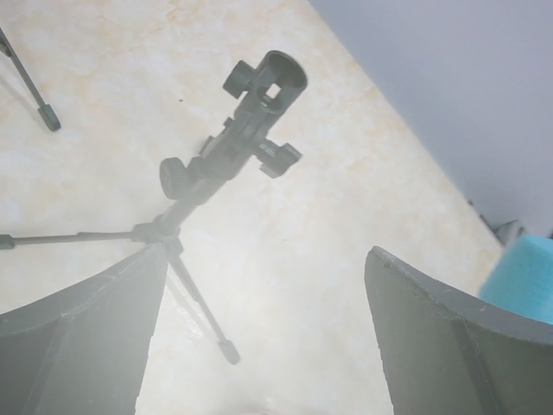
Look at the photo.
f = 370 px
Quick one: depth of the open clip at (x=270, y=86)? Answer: About 19.4 centimetres
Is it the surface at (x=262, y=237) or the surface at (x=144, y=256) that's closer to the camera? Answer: The surface at (x=144, y=256)
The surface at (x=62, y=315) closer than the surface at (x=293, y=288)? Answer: Yes
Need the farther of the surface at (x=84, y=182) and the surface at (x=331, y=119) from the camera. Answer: The surface at (x=331, y=119)
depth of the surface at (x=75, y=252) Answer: About 28.8 centimetres
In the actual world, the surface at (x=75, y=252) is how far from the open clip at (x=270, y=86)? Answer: About 20.7 centimetres
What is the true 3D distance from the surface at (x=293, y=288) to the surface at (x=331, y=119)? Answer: About 23.8 centimetres
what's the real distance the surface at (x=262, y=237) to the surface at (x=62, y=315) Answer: About 30.4 centimetres
